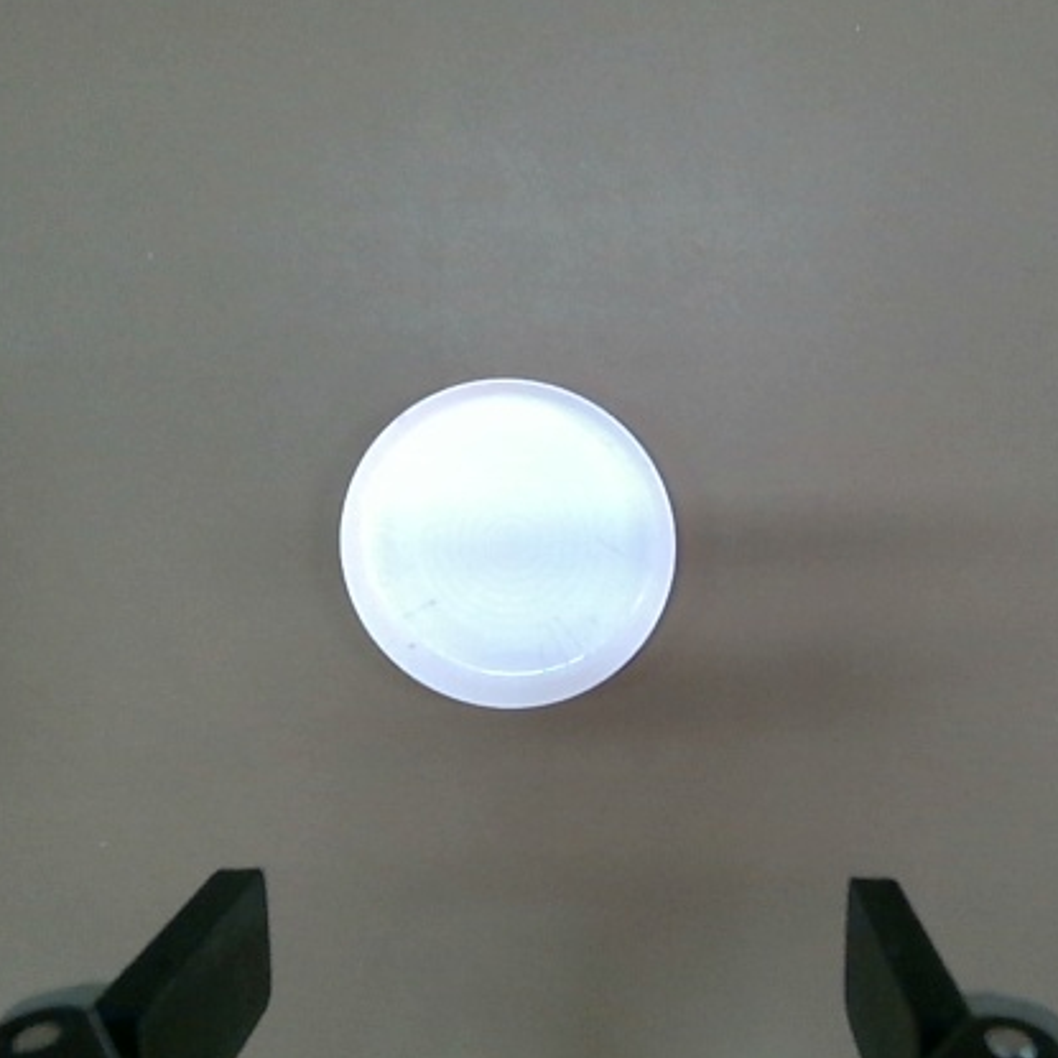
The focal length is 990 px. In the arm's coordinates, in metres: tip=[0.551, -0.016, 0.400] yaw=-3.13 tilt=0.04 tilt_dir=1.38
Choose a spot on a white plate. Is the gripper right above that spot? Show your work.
White plate: at (508, 544)
Going straight down, the gripper lands at: (610, 541)
Offset right in the image ≈ -0.058 m
Offset up in the image ≈ 0.000 m
Image right, in the arm's axes = (cos(yaw), sin(yaw)) = (cos(-3.13), sin(-3.13)) = (-1.000, -0.012)
Image up, in the arm's axes = (-sin(yaw), cos(yaw)) = (0.012, -1.000)
Move = offset right × image right + offset up × image up = -0.058 × (-1.000, -0.012) + 0.000 × (0.012, -1.000) = (0.058, 0.001) m
New position = tip + move = (0.551, -0.016) + (0.058, 0.001) = (0.609, -0.015) m
Distance to move = √(0.058² + 0.001²) = 0.058 m
Lined up (within 0.02 m)? 0.058 ≥ 0.02, so no
